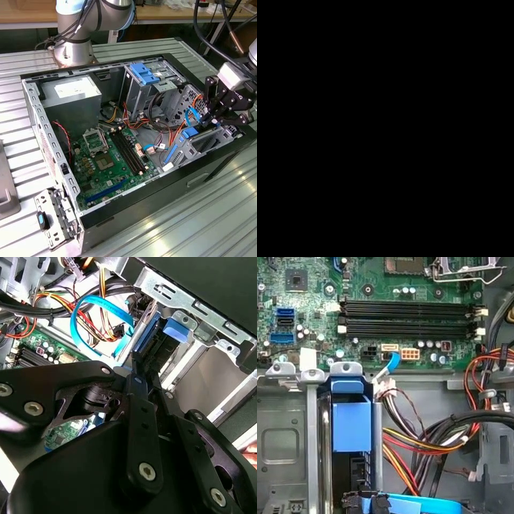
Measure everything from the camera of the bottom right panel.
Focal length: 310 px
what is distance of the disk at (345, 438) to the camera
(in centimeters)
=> 16cm
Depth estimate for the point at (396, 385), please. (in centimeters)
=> 33cm
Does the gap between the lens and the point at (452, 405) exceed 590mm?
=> nope
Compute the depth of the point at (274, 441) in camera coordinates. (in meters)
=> 0.30m
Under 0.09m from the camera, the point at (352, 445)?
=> nope
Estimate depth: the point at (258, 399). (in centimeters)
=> 29cm
